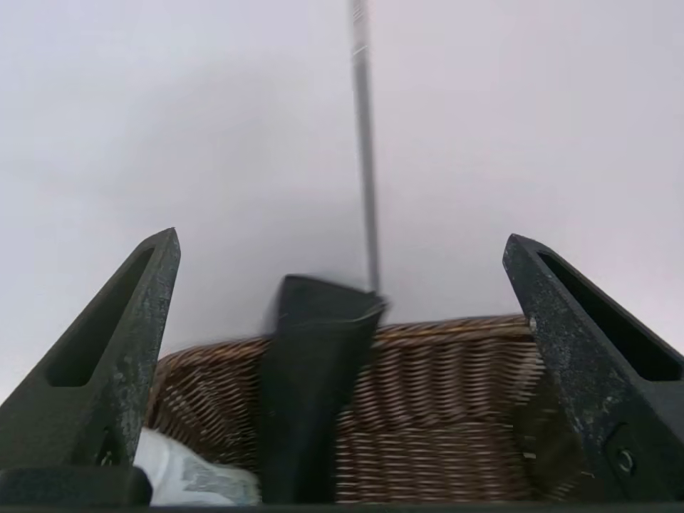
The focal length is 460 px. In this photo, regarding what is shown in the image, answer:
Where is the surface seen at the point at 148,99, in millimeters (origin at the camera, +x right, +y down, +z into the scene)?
(-90, -73, 206)

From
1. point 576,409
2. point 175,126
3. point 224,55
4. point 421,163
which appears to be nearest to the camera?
point 576,409

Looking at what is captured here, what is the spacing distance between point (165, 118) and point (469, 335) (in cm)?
23.1

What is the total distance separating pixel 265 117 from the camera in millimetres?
216

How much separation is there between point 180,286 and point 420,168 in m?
0.166

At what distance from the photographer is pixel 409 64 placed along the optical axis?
0.205 m

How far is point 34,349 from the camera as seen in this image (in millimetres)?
327

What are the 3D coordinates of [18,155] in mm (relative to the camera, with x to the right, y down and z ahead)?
(-164, -51, 220)

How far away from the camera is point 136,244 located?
0.263 metres

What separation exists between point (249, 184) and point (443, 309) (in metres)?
0.161

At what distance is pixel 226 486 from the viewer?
0.275 metres

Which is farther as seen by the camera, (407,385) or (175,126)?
(407,385)

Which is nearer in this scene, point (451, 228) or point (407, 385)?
point (451, 228)

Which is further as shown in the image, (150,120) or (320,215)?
(320,215)

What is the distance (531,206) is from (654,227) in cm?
7.8

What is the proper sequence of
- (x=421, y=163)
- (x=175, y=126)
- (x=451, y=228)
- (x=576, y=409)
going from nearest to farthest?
(x=576, y=409) < (x=175, y=126) < (x=421, y=163) < (x=451, y=228)

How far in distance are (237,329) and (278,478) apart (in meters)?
0.102

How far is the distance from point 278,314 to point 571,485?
8.36 inches

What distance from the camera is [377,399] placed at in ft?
1.149

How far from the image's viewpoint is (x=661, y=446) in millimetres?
73

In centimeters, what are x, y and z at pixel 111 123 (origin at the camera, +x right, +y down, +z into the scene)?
(-11.1, -6.4, 21.2)

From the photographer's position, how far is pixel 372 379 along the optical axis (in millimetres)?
337

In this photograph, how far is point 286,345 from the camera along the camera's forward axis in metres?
0.261
